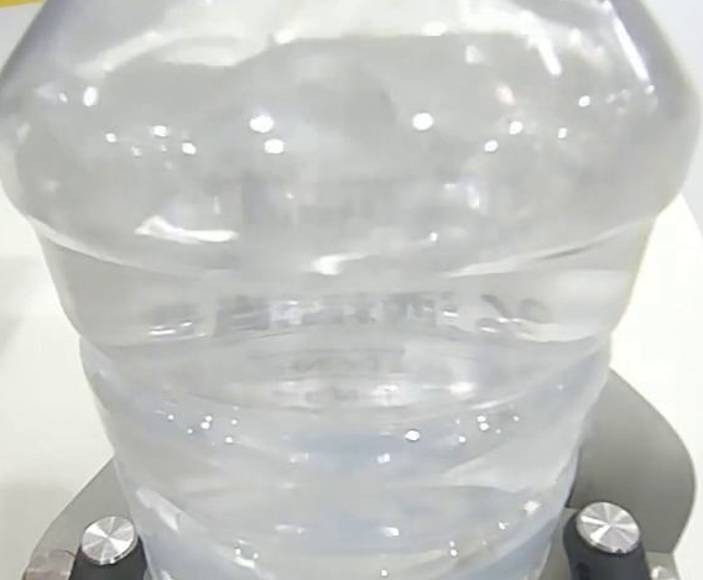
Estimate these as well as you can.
Estimate the camera's range to the surface at (418, 383). Answer in a sentence. Answer: Seen from the camera, the surface at (418, 383) lies at a depth of 2.6 inches.
Could you estimate how far the surface at (81, 243) is from the camera? Answer in a sentence. Answer: From the viewpoint of this photo, the surface at (81, 243) is 2.4 inches away.
Along the viewing direction, how far away is the surface at (214, 189)? Answer in a sentence. Answer: In camera coordinates, the surface at (214, 189) has a depth of 2.3 inches.
How far into the scene is the surface at (541, 85), counting from the camera? Tell me briefly. Answer: The scene depth at the surface at (541, 85) is 2.3 inches.
